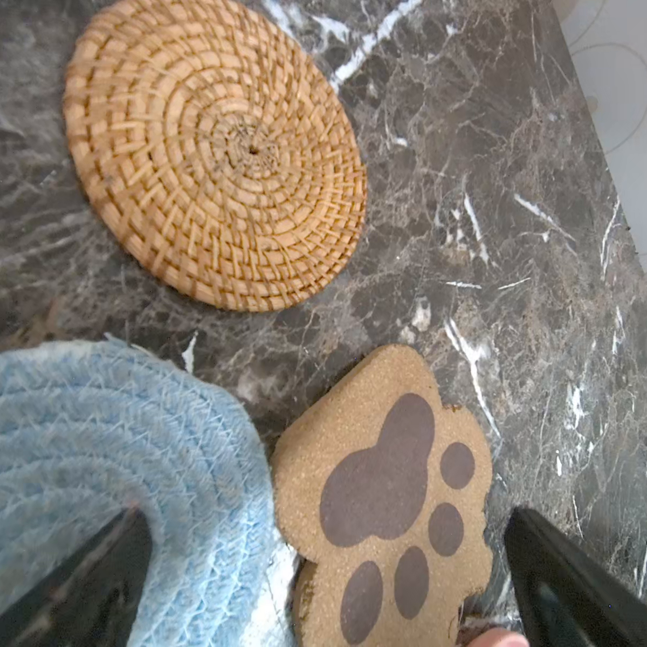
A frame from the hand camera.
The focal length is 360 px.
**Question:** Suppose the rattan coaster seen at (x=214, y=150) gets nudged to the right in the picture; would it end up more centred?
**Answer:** yes

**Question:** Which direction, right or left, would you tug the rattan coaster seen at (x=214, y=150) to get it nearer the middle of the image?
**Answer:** right

